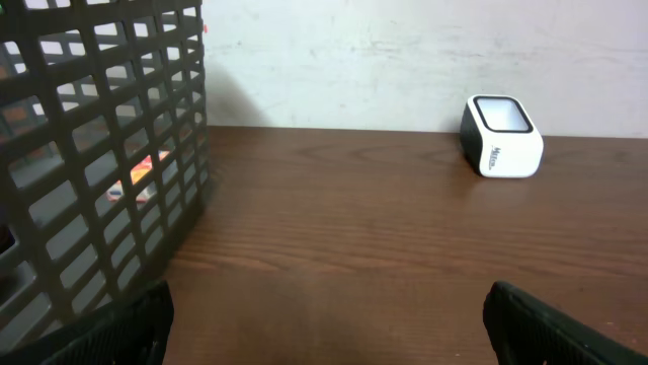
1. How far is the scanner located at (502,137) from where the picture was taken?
about 45.3 cm
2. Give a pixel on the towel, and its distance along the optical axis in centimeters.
No towel in view, so I can't say.
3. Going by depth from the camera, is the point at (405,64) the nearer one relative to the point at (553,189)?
no
